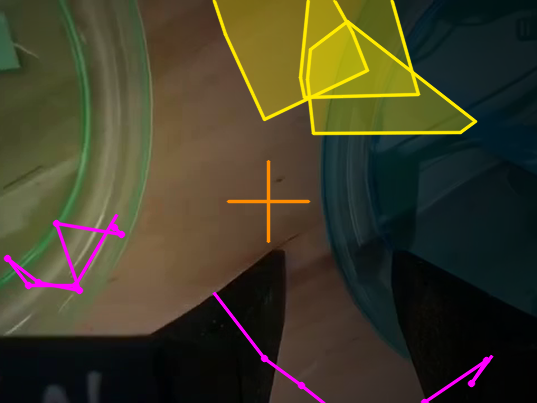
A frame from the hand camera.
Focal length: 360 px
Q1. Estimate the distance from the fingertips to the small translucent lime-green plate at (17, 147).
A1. 0.090 metres

